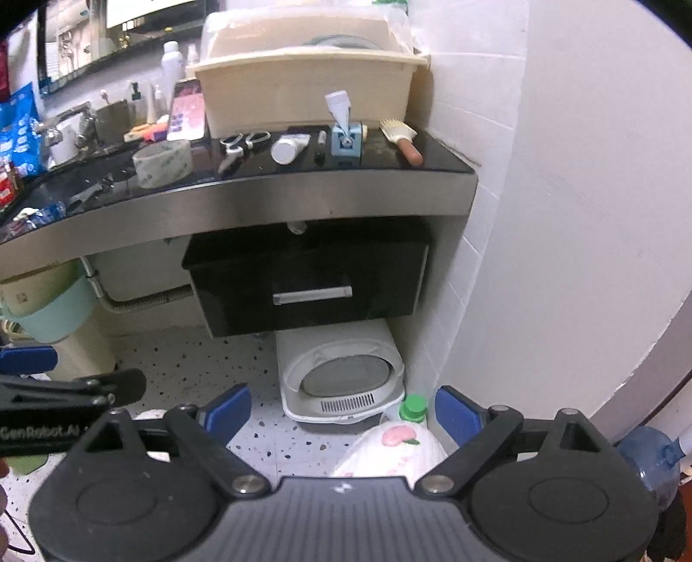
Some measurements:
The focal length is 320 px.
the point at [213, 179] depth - 37 centimetres
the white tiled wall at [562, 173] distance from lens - 26 centimetres
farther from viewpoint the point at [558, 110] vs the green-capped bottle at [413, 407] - The green-capped bottle at [413, 407]
